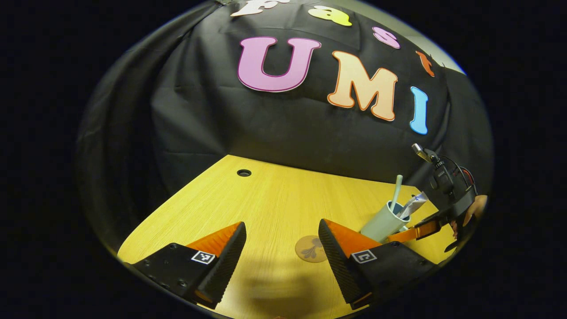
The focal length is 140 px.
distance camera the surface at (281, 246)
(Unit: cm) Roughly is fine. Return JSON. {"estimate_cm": 24}
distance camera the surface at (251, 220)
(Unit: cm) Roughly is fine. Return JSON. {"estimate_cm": 30}
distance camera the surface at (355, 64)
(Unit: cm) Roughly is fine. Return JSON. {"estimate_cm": 39}
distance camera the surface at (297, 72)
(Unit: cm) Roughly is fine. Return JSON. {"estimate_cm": 42}
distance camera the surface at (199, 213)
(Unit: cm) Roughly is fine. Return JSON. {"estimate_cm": 27}
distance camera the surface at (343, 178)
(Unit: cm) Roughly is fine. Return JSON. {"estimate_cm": 61}
